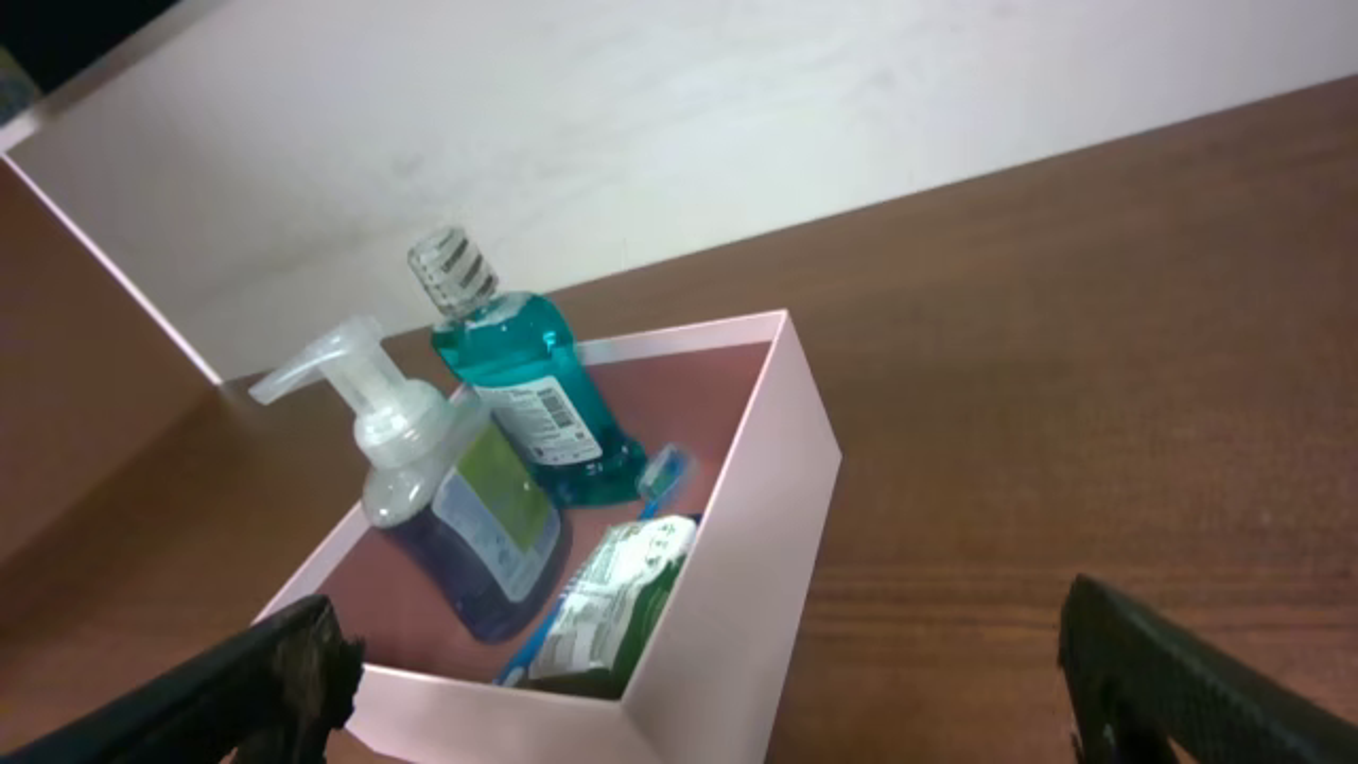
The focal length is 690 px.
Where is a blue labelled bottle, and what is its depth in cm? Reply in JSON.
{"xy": [501, 336], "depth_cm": 33.4}
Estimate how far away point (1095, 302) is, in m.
0.378
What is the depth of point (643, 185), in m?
0.644
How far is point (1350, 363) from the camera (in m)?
0.284
